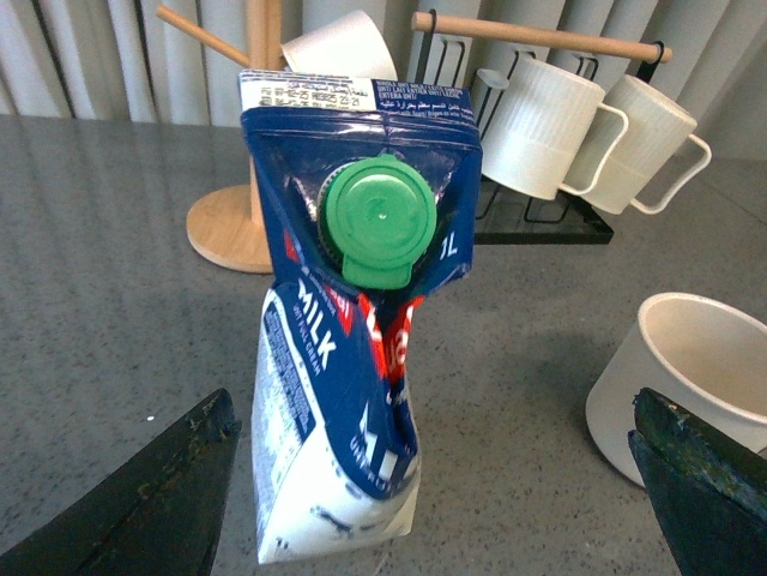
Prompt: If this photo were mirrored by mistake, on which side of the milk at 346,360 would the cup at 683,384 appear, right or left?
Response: Left

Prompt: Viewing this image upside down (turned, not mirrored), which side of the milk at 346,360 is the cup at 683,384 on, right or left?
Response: Left

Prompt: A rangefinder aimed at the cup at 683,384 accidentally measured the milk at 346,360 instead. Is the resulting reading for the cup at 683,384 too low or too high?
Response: Too low

